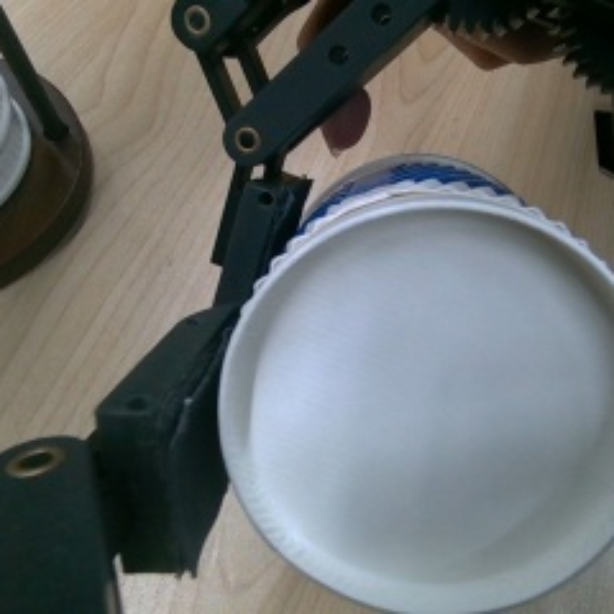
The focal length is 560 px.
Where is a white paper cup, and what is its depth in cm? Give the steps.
Location: (443, 402)
Edges: (315, 576), (566, 234)
Span in the image = √((566 - 315)² + (576 - 234)²) = 424 px
True span ≈ 5.4 cm
Depth = focal length · true span / span in the image = 560 · 5.4 / 424 = 7.1 cm
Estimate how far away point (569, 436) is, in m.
0.07
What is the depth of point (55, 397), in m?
0.17
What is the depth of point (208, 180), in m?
0.21
